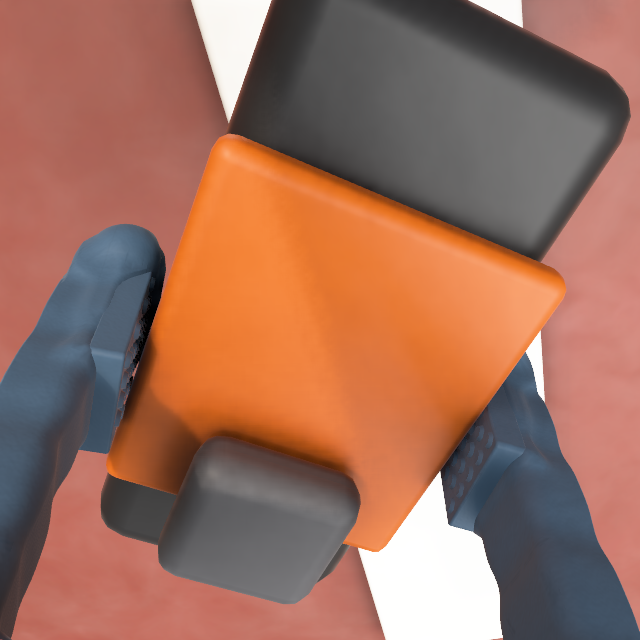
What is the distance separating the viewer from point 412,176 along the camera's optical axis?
0.318 feet

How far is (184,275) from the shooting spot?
97 mm

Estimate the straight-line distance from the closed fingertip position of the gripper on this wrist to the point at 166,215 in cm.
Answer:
14.8

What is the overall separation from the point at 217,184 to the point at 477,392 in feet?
0.187

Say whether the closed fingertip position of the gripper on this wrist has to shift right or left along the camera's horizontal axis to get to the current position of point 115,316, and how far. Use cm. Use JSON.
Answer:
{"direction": "left", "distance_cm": 3.1}

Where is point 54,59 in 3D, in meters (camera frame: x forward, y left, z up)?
(0.230, 0.100, 0.098)

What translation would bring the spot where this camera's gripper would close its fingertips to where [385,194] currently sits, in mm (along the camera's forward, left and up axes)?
(-37, -14, 24)

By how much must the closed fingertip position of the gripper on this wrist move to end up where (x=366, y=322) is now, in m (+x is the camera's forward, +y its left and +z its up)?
(-0.035, -0.011, 0.003)

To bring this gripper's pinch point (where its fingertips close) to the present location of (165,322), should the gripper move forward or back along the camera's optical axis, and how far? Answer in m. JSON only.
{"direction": "back", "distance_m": 0.035}

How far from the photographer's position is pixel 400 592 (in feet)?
1.208

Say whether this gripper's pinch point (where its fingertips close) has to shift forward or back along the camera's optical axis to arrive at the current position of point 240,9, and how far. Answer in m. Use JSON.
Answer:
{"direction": "forward", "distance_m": 0.071}

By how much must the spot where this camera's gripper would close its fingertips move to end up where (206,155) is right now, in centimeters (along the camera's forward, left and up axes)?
(11.3, 4.3, 7.0)

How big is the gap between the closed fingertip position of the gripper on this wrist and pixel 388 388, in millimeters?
33

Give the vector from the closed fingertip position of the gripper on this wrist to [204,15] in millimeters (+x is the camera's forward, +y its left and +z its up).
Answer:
(72, 36, 107)

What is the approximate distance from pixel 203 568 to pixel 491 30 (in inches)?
4.04

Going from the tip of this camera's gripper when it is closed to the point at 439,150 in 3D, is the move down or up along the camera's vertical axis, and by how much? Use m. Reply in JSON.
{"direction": "up", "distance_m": 0.030}

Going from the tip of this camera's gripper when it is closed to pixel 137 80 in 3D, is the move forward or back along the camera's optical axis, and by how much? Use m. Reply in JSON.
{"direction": "forward", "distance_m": 0.098}

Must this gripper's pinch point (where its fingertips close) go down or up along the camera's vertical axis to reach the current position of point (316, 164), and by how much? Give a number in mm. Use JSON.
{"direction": "up", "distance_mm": 28}

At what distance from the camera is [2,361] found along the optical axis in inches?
11.79

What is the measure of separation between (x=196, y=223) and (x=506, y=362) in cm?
5.7
